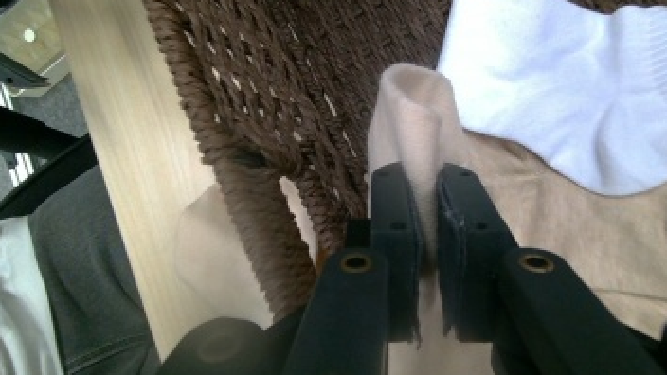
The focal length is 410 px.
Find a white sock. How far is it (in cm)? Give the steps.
Position in the image: (622, 91)
Edge pixels: (583, 184), (635, 6)
Apparent size = sqrt((635 - 583)^2 + (184 - 6)^2) = 185 px
Physical size ≈ 8.4 cm
Distance from the camera = focal length * physical size / apparent size = 410 * 8.4 / 185 = 18.6 cm
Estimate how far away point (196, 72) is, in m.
0.135
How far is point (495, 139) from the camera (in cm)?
19.9
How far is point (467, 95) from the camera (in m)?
0.201
